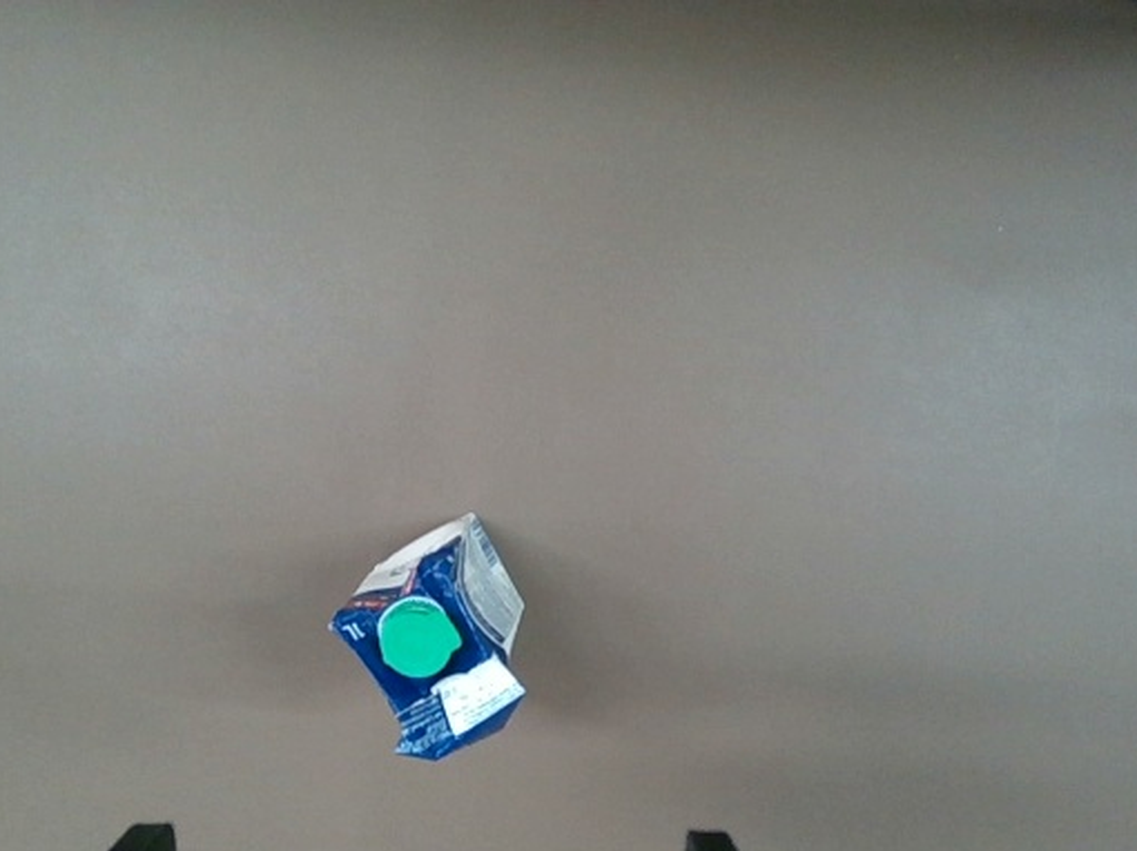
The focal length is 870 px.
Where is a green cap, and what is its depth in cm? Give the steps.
Pixel: (418, 636)
Endpoints: (388, 609), (443, 664)
Size in the image = sqrt((443 - 388)**2 + (664 - 609)**2) = 78 px
True size ~ 3.3 cm
Distance from the camera = focal length * true size / size in the image = 870 * 3.3 / 78 = 36.8 cm
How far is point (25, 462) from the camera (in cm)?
56.2
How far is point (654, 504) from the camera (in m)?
0.555
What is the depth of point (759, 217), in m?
0.532
